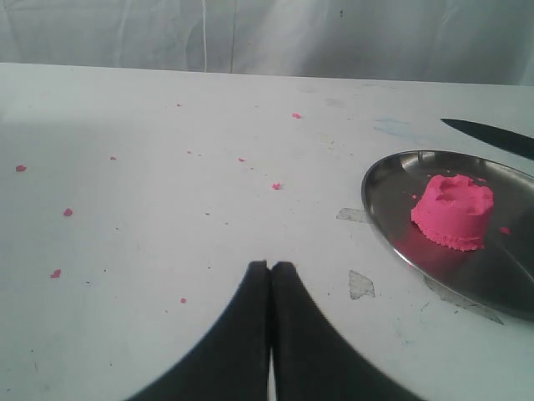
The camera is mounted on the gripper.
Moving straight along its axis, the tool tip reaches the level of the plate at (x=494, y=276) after 21.5 centimetres.
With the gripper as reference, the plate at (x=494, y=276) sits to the right.
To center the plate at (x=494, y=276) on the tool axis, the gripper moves 20.1 centimetres to the right and 13.6 centimetres down.
